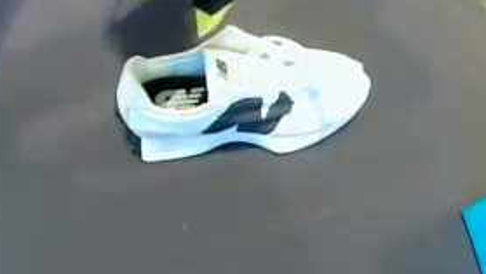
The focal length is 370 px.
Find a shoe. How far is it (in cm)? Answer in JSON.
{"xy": [270, 93], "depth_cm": 35.2}
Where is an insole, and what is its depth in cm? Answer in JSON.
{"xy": [173, 93], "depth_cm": 39.9}
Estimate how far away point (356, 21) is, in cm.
49.1
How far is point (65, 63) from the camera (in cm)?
47.2
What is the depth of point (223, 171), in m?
0.416
